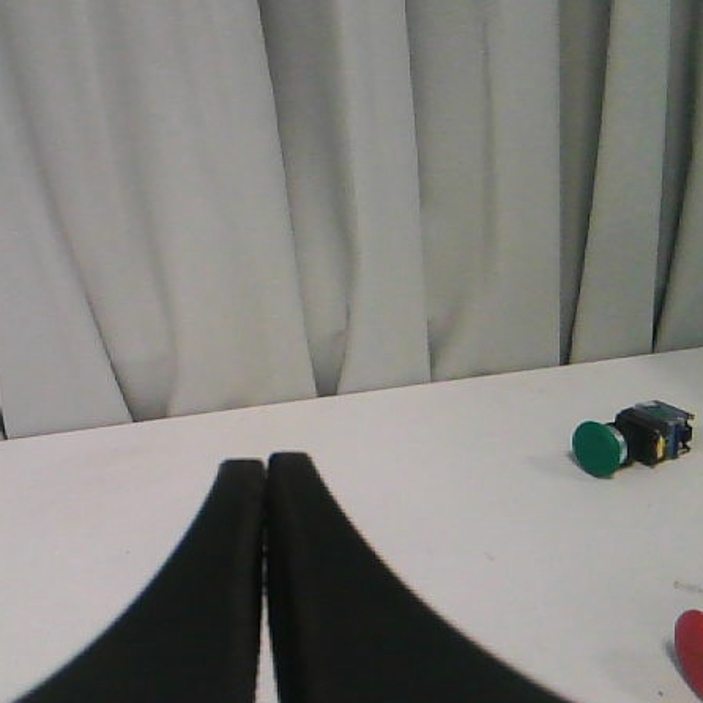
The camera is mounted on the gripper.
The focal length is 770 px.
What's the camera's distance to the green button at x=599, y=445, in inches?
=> 21.5 in
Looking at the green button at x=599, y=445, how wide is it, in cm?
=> 3.8 cm
